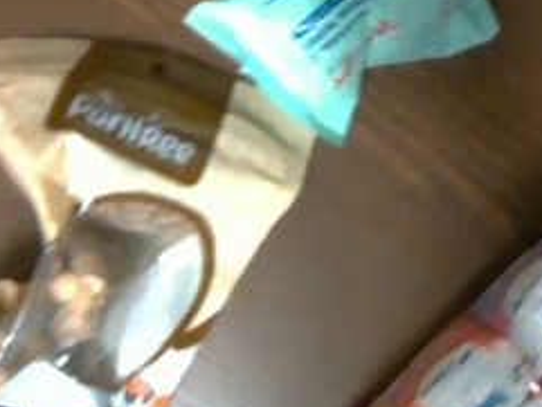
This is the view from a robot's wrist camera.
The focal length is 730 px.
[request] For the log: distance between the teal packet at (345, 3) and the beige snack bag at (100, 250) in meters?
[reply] 0.15 metres
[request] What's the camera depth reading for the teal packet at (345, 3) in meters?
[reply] 0.32 metres
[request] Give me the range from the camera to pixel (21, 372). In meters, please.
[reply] 0.32 metres
